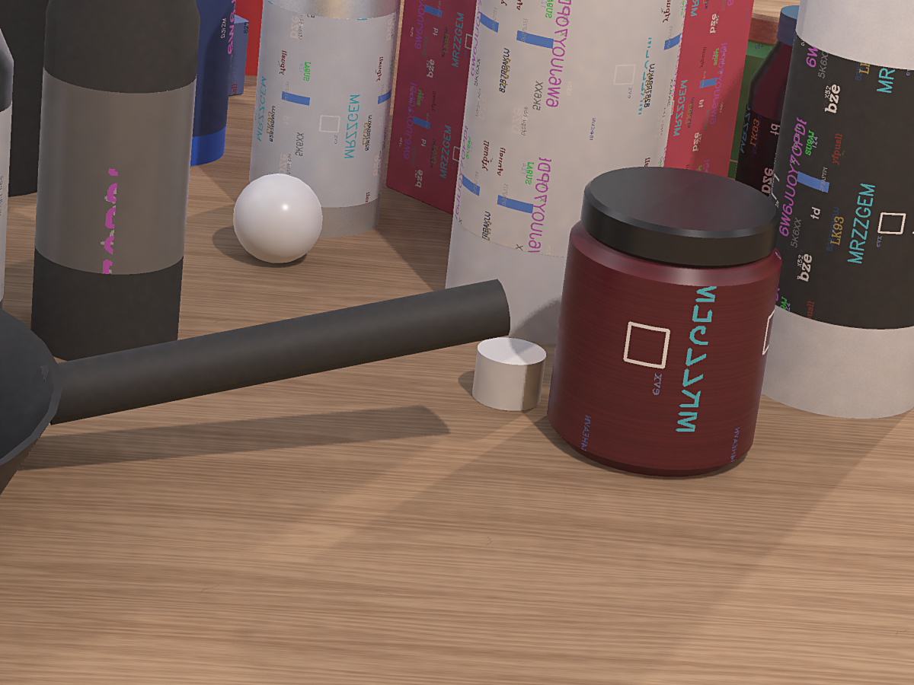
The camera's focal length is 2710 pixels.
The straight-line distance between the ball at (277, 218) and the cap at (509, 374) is 6.3 inches.
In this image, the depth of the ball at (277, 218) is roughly 46.7 inches.
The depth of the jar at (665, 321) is 39.9 inches.
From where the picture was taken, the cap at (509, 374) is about 42.5 inches away.
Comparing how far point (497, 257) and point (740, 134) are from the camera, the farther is point (740, 134).
